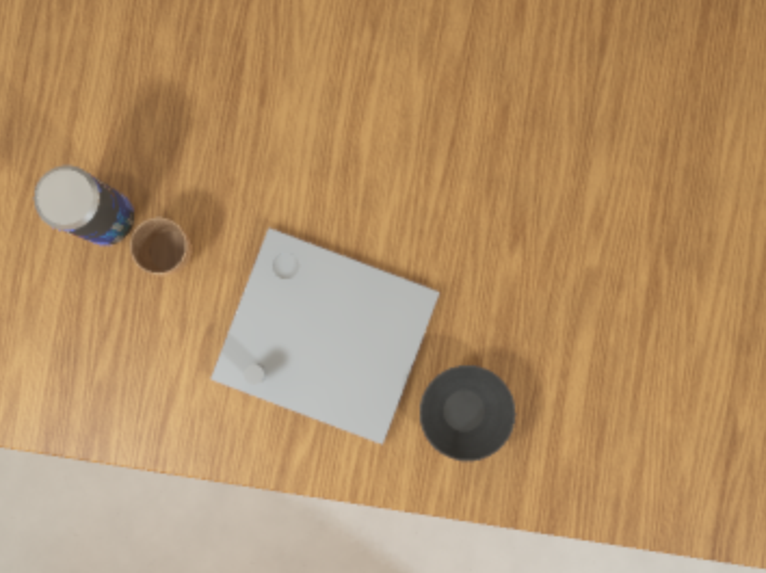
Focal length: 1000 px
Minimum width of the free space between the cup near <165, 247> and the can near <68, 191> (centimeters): 1.5
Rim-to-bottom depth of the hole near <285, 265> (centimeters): 0.5
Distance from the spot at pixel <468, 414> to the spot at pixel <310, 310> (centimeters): 17.6
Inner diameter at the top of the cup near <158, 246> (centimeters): 4.8
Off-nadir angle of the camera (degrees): 4
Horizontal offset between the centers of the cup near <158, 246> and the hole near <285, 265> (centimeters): 11.1
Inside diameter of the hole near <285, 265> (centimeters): 2.5
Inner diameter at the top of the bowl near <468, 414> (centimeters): 8.3
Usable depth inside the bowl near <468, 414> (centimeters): 3.1
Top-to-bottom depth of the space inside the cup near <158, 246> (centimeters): 5.0
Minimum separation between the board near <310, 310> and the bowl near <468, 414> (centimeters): 2.5
